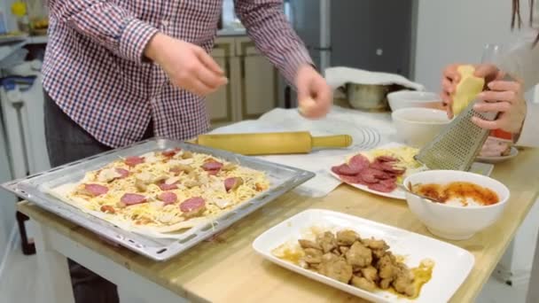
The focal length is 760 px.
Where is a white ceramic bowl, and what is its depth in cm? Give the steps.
Position in the image: (456, 213)
Opposite edges: (407, 201), (503, 209)
Apparent span = sqrt((503 - 407)**2 + (209 - 201)**2) = 96 px
Physical span ~ 15.2 cm
Distance = focal length * physical span / apparent span = 760 * 15.2 / 96 = 120.3 cm
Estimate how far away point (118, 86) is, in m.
1.609
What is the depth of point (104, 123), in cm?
160.3
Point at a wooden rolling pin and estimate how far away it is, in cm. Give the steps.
Position in the image: (272, 142)
Opposite edges: (192, 142), (350, 142)
Apparent span = 350 - 192 = 158 px
Physical span ~ 33.9 cm
Distance = focal length * physical span / apparent span = 760 * 33.9 / 158 = 163.1 cm
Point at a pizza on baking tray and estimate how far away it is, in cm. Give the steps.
Position in the image: (163, 190)
Opposite edges: (51, 194), (268, 183)
Apparent span = sqrt((268 - 51)**2 + (194 - 183)**2) = 217 px
Physical span ~ 38.4 cm
Distance = focal length * physical span / apparent span = 760 * 38.4 / 217 = 134.5 cm
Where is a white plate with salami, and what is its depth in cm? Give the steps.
Position in the image: (378, 169)
Opposite edges: (331, 174), (420, 165)
Apparent span = sqrt((420 - 331)**2 + (174 - 165)**2) = 89 px
Physical span ~ 17.3 cm
Distance = focal length * physical span / apparent span = 760 * 17.3 / 89 = 147.7 cm
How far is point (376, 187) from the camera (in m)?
1.401
